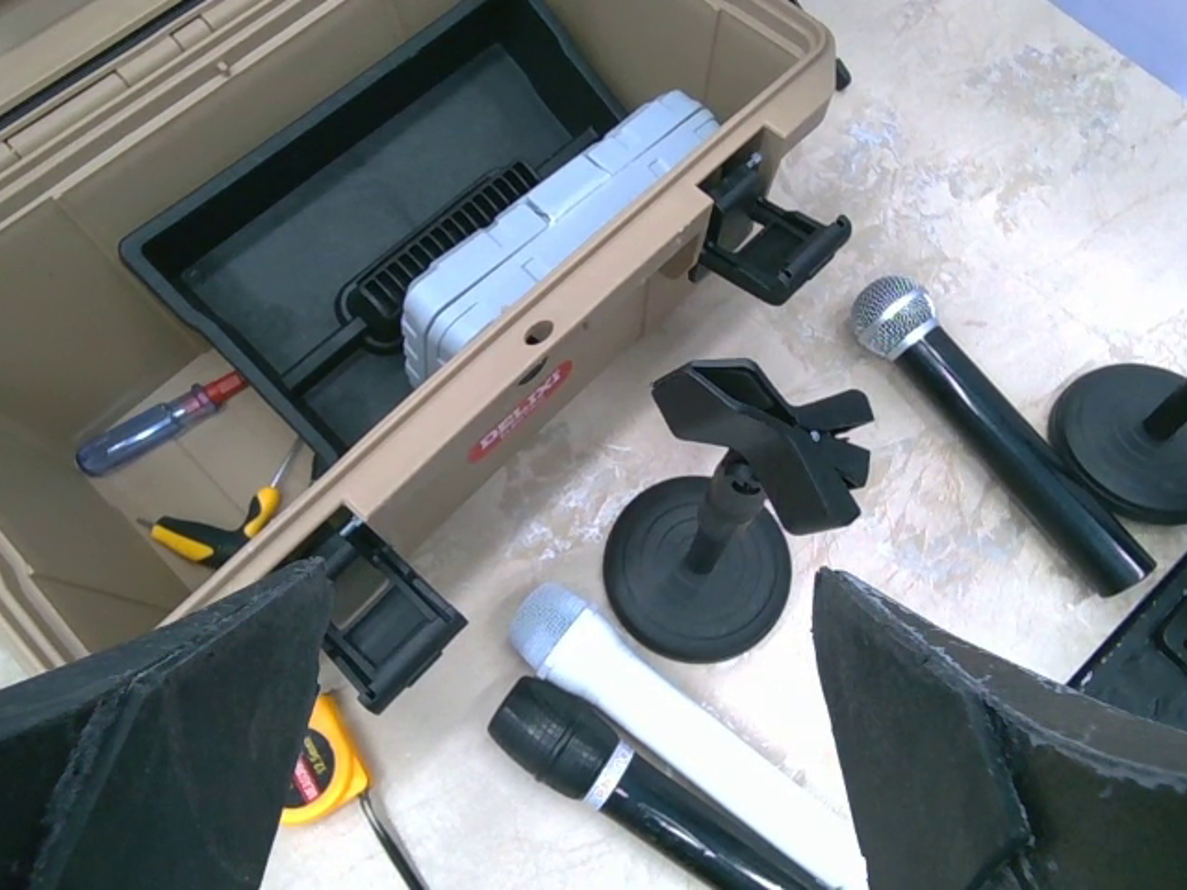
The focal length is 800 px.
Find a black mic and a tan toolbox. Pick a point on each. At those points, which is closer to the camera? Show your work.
Black mic: pixel (900, 332), depth ≈ 48.7 cm
Tan toolbox: pixel (32, 119), depth ≈ 35.9 cm
Depths: 35.9 < 48.7
Closer to the camera: tan toolbox
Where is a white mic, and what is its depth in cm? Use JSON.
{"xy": [566, 640], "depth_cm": 41.4}
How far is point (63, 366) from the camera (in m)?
0.431
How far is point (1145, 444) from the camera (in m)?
0.489
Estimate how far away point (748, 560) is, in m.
0.465
